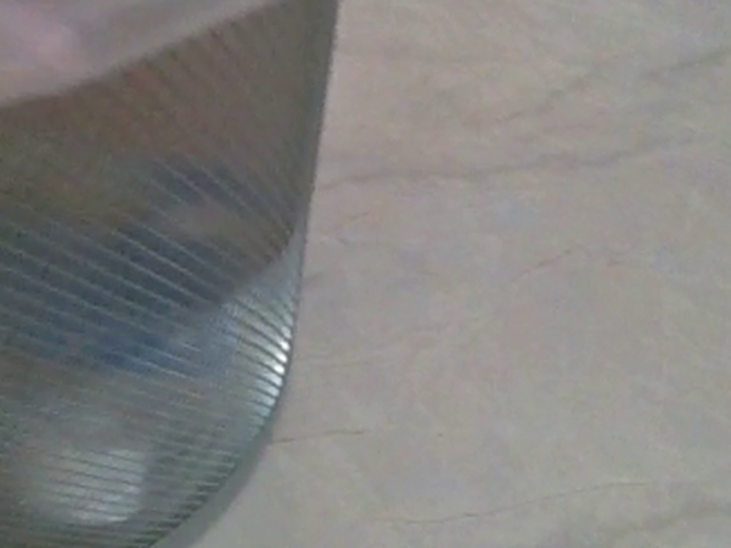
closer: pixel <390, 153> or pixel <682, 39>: Pixel <390, 153>
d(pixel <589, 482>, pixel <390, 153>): 6.5 inches
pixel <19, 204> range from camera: 4.9 inches
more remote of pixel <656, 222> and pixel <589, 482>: Pixel <656, 222>
